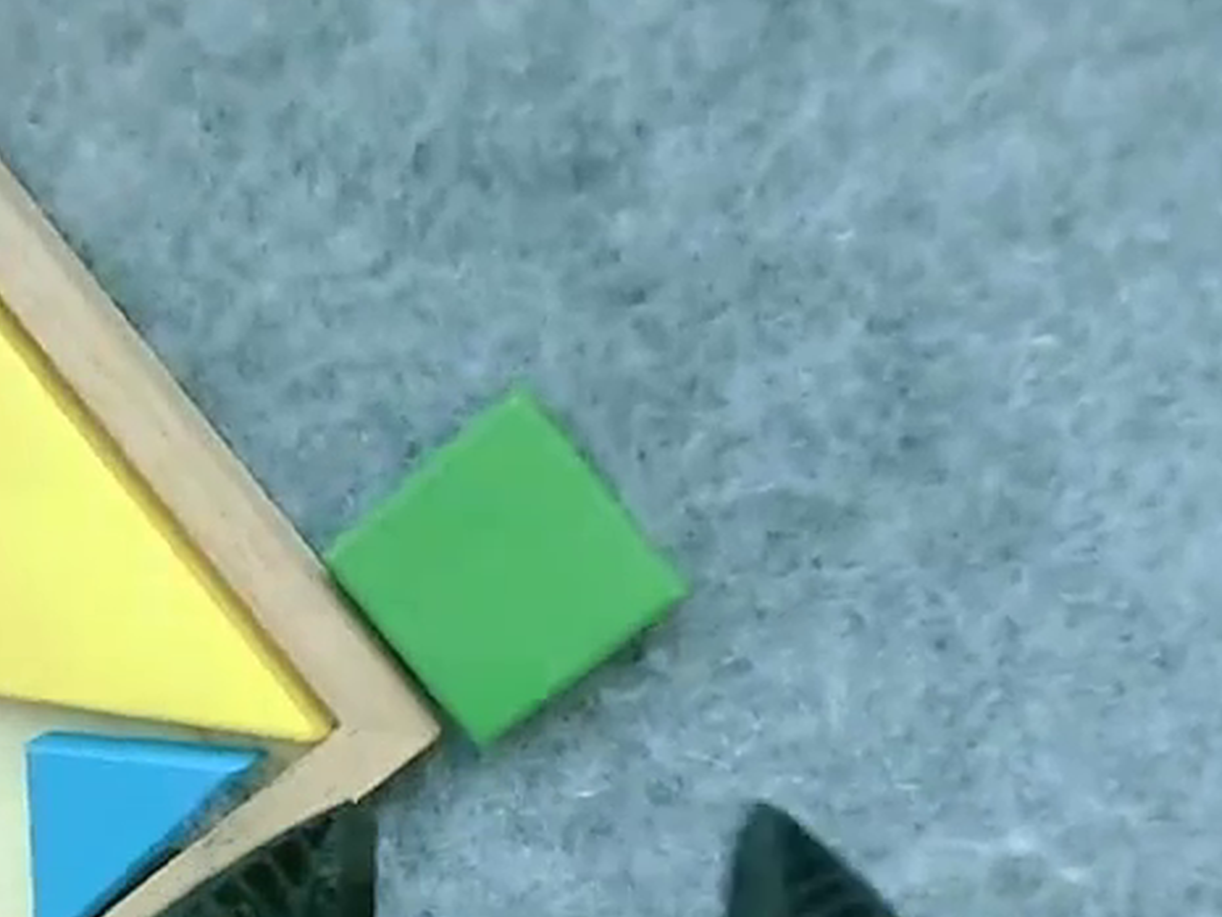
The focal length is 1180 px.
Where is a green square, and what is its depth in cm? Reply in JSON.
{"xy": [500, 566], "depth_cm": 15.8}
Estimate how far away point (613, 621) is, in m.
0.16
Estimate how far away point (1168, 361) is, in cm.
14.9
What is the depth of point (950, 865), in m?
0.16
